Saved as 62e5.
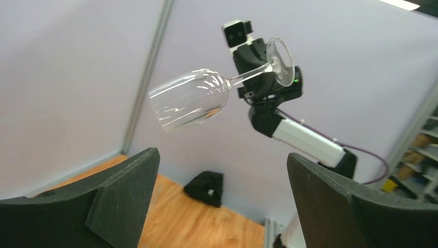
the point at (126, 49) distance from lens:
0.814 metres.
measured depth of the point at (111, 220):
0.087 metres.
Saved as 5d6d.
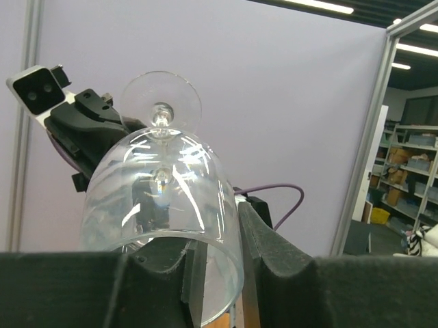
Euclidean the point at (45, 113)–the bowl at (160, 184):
0.272 metres.
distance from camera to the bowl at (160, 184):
0.116 metres.
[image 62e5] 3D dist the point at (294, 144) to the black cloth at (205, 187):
0.521 metres.
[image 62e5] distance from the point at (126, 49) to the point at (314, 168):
0.865 metres.
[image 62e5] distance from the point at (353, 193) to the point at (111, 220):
0.092 metres.
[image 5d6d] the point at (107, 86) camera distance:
0.889 metres.
